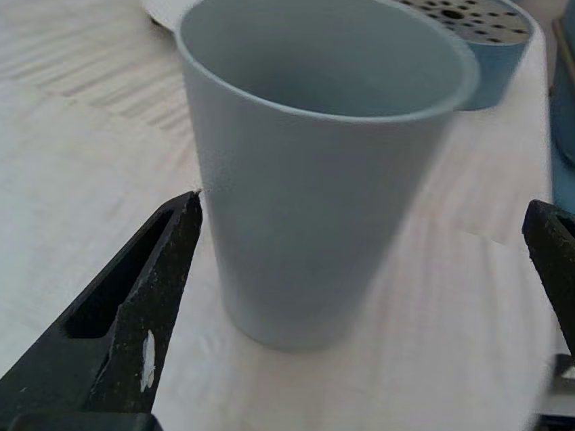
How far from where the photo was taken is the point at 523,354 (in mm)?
183

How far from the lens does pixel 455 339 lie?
0.188 metres

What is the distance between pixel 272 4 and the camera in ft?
0.469

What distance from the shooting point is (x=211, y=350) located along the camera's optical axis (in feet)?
0.593

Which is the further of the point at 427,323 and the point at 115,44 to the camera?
the point at 115,44

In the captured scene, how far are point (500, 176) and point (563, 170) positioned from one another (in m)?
0.722

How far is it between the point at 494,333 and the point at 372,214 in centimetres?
11.1

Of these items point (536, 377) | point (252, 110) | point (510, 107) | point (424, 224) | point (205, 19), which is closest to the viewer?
point (252, 110)

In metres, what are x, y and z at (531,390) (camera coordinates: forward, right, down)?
(0.171, 0.100, 0.071)

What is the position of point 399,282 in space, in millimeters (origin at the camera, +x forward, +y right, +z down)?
(212, 55, 33)

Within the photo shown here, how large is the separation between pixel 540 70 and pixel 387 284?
1.065ft

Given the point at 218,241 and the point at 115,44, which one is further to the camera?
the point at 115,44

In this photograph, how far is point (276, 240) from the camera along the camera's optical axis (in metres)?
0.130

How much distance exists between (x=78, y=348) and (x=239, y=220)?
0.203 feet

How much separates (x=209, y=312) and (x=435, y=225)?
132 mm

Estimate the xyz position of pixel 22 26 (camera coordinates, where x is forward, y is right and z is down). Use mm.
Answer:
(398, -222, -159)

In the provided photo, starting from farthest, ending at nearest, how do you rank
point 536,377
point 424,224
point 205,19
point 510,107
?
point 510,107
point 424,224
point 536,377
point 205,19

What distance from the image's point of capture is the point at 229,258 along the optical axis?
0.154 m

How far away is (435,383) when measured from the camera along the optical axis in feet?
0.565

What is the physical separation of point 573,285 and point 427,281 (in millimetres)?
119

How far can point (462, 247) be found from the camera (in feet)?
0.758

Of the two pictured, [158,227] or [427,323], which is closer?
[158,227]

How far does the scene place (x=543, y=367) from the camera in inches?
7.02
